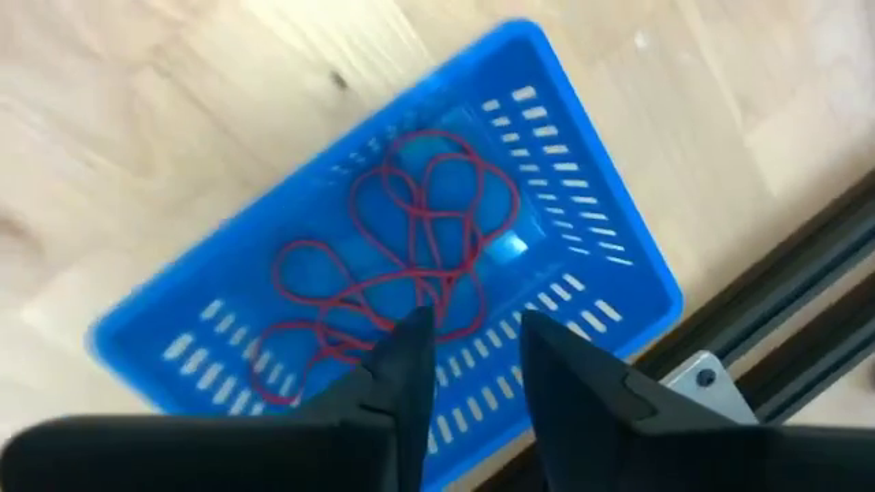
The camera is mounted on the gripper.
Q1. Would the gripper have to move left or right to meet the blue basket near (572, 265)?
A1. right

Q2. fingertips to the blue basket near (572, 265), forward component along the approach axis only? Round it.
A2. about 3 in

